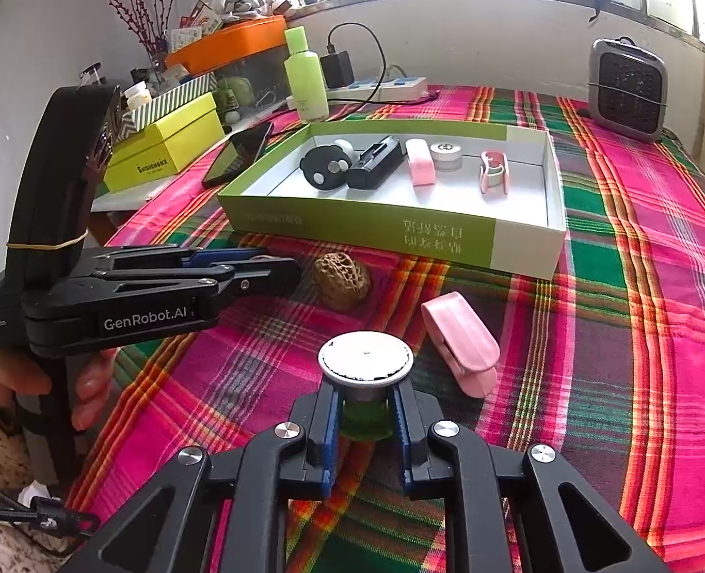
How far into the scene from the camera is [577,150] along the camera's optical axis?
0.248 meters

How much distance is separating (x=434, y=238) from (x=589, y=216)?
0.132 m

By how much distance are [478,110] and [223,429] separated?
455 millimetres

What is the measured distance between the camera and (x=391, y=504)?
10.1cm

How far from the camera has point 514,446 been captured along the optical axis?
0.105 meters

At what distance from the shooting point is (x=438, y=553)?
0.083 m

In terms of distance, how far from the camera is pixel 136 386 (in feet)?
0.542

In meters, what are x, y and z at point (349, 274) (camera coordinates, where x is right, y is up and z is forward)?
(-0.001, 0.006, 0.162)

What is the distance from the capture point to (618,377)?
107 mm

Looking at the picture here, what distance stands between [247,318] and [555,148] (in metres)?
0.327

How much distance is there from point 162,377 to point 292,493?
0.144 meters

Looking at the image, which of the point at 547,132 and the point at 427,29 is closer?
the point at 547,132

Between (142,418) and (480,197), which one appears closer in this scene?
(142,418)

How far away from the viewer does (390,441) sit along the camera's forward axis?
120 millimetres

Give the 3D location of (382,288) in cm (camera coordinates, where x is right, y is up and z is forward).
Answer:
(1.7, -0.1, 17.9)

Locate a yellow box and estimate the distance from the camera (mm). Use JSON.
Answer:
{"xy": [168, 149], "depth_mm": 411}

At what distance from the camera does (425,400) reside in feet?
0.306

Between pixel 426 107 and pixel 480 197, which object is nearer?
pixel 480 197
